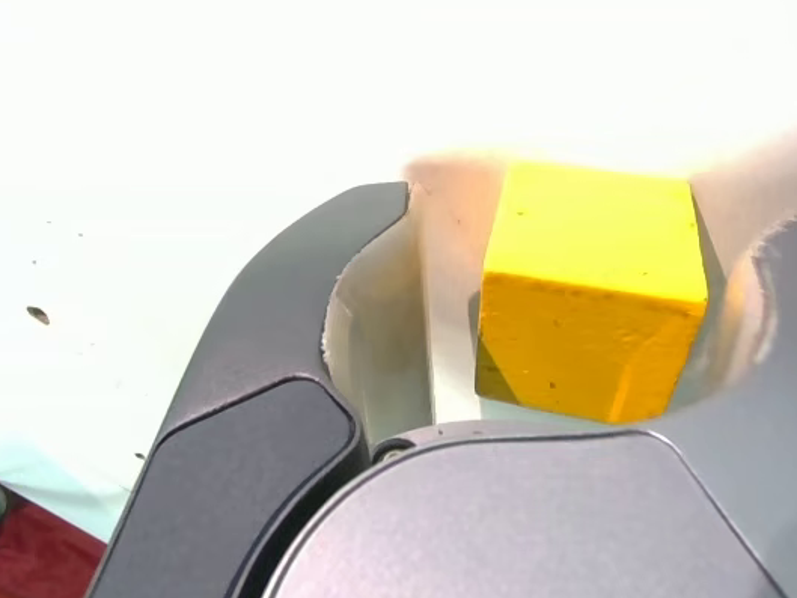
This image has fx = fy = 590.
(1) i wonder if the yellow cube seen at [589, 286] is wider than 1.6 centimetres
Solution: yes
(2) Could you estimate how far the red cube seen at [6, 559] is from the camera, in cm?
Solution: approx. 129.7 centimetres
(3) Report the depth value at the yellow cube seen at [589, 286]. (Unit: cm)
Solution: approx. 10.1 centimetres
